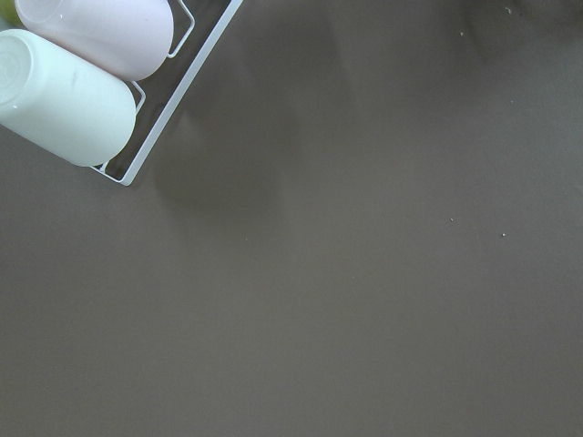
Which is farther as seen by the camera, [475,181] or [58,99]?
[475,181]

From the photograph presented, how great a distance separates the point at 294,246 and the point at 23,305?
10.38 inches

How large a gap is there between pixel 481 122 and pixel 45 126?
334 mm

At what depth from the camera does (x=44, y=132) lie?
0.886 ft

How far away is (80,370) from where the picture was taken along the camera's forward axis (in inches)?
14.96

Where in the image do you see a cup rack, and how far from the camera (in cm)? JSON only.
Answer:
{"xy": [169, 100], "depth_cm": 40.3}

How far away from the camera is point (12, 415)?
0.38 meters

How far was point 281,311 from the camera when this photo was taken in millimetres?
363

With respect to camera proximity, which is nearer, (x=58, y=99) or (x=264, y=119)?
(x=58, y=99)

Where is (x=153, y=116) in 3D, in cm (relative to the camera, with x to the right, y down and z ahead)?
(-13.3, -10.1, 40.8)

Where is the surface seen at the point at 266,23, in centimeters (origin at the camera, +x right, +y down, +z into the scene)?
(-2.5, -19.1, 41.0)

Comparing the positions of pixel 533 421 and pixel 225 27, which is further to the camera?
pixel 225 27

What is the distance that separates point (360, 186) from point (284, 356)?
0.523 feet

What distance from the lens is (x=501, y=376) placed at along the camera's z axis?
1.084ft

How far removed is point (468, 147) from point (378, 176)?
0.08 m

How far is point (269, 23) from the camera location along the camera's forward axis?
0.41 meters

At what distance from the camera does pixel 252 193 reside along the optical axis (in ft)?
1.26

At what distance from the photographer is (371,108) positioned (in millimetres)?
381
